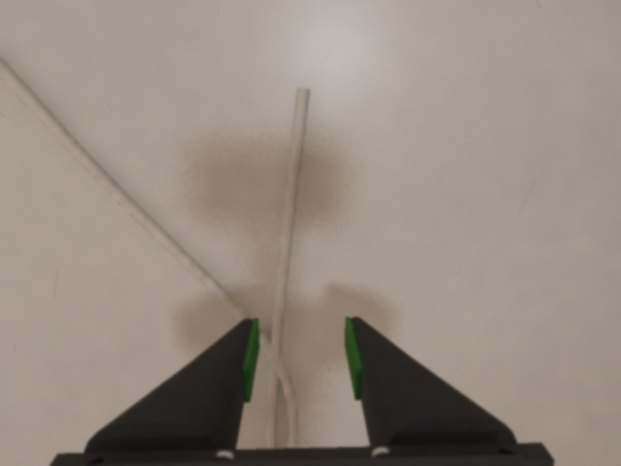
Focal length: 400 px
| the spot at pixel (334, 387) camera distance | 0.25m |
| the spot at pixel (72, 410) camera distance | 0.26m |
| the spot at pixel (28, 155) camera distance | 0.21m |
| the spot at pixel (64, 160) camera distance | 0.21m |
